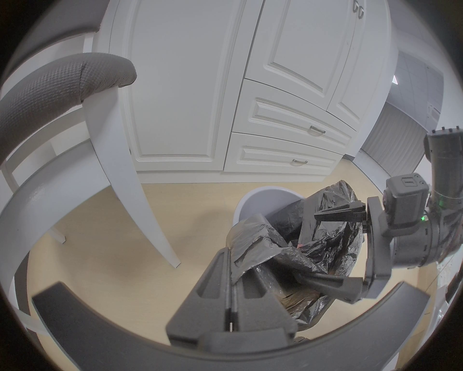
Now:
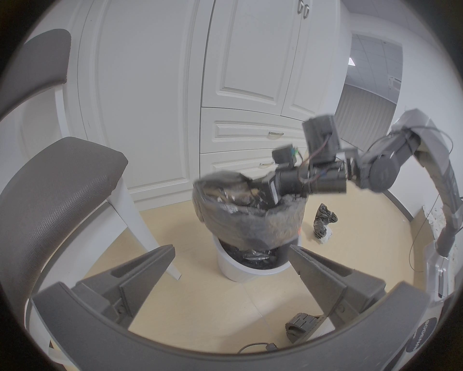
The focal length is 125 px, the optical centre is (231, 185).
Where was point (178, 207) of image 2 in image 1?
[194, 188]
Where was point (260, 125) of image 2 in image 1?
[303, 116]
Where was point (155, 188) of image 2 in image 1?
[173, 161]
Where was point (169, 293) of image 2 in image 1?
[162, 280]
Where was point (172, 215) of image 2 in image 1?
[186, 195]
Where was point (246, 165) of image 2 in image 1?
[278, 157]
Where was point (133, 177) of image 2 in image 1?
[152, 143]
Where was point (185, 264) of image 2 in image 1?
[188, 253]
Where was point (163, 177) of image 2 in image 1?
[185, 150]
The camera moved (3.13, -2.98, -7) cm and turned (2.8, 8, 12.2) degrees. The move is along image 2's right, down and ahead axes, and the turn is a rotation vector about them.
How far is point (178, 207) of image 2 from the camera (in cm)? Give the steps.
In image 1: (194, 188)
Lens distortion: small
Corrected for the turn = (194, 188) rotated by (-2.8, -8, -12.2) degrees = (176, 205)
Parallax in x = 176 - 178 = -2 px, too small to triangulate
Depth by eye ~ 59.4 cm
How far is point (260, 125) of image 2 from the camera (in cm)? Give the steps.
In image 1: (303, 116)
Lens distortion: too large to triangulate
Depth by eye ~ 53.8 cm
